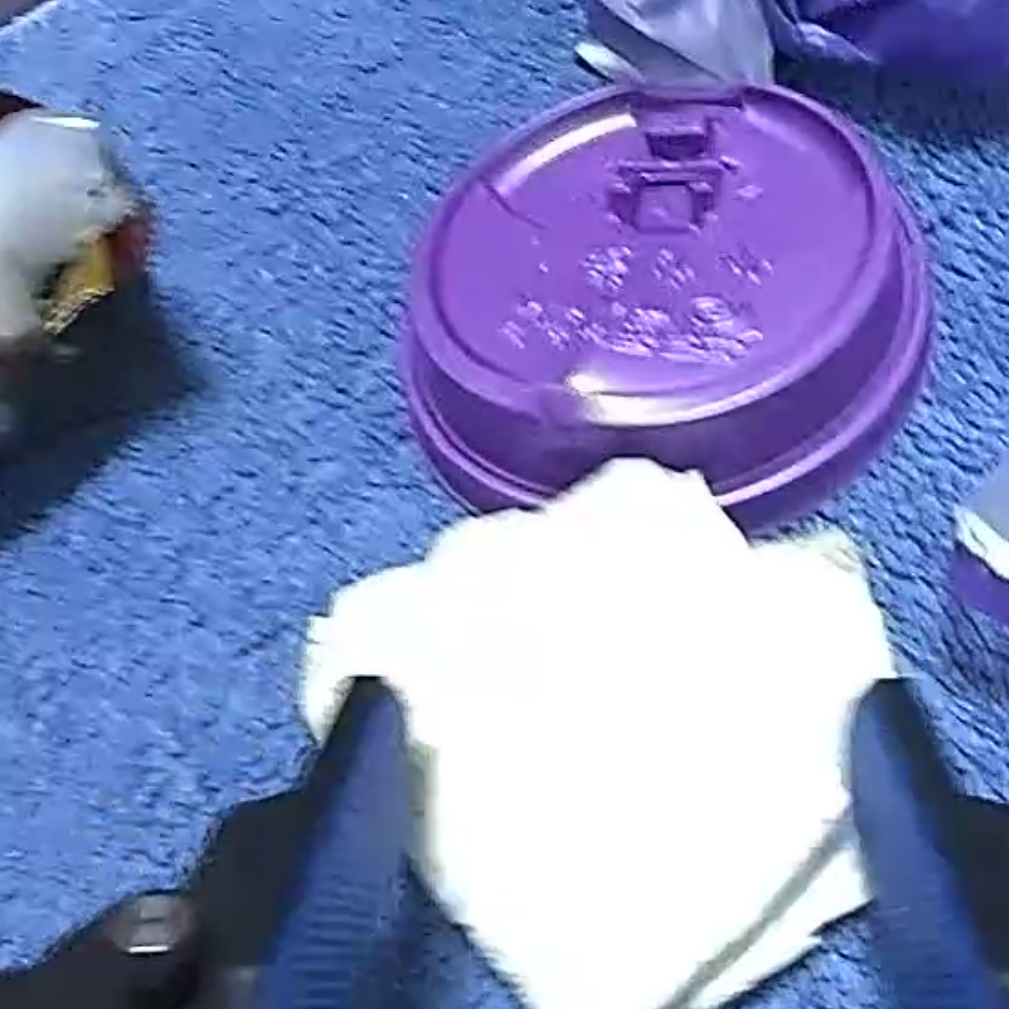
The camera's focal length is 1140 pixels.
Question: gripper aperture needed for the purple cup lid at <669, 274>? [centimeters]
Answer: Approximately 7.7 cm.

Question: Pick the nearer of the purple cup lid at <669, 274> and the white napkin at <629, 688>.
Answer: The closer one is the white napkin.

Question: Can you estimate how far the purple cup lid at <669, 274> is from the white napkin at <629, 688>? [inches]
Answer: About 2.4 in.

